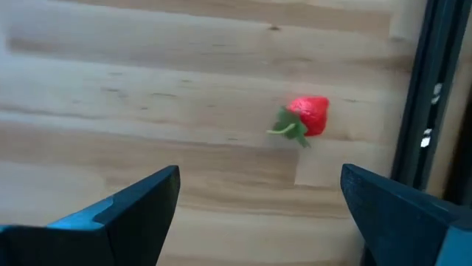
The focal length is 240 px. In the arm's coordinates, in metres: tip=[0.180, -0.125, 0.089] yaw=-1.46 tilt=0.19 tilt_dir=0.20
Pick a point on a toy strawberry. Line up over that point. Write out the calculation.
Toy strawberry: at (308, 117)
Spot straight below the gripper: (252, 135)
Error right in the image ≈ 0.041 m
Error up in the image ≈ 0.019 m
Image right, in the arm's axes = (cos(yaw), sin(yaw)) = (cos(-1.46), sin(-1.46)) = (0.111, -0.994)
Image up, in the arm's axes = (-sin(yaw), cos(yaw)) = (0.994, 0.111)
Move = error right · image right + error up · image up = 0.041 · (0.111, -0.994) + 0.019 · (0.994, 0.111) = (0.023, -0.039) m
Goal = tip + move = (0.180, -0.125) + (0.023, -0.039) = (0.203, -0.164) m
Length of the move = √(0.023² + (-0.039)²) = 0.045 m
Lined up before moving (within 0.02 m)? 0.045 ≥ 0.02, so no
